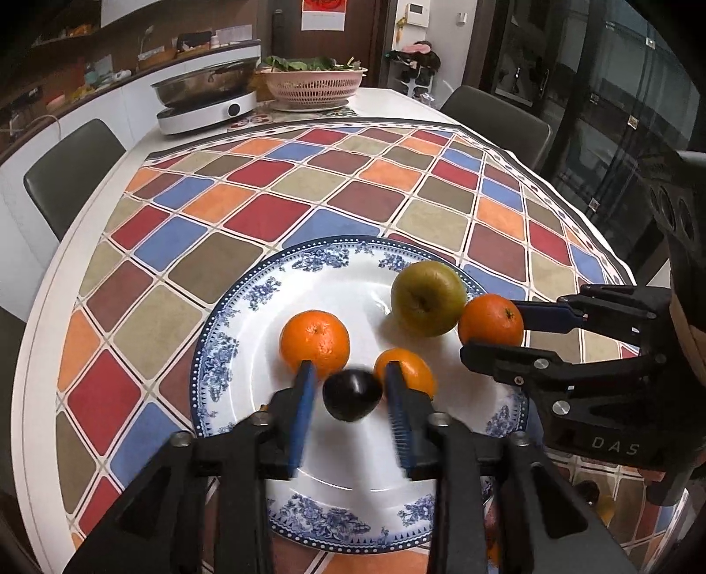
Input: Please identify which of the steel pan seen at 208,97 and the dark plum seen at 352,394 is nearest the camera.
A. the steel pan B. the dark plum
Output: B
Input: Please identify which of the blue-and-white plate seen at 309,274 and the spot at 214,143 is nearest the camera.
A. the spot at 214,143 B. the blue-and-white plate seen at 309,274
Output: B
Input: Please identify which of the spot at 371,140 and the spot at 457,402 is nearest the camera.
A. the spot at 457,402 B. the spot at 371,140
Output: A
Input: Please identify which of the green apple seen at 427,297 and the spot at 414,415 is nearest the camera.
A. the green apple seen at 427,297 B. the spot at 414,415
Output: B
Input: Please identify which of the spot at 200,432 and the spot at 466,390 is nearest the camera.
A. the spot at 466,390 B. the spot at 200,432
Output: B
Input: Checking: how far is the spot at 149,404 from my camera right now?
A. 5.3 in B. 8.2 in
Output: A
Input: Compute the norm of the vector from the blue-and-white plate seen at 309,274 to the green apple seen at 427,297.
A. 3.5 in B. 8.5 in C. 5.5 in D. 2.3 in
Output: A
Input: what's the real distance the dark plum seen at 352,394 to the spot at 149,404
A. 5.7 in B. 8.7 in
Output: A
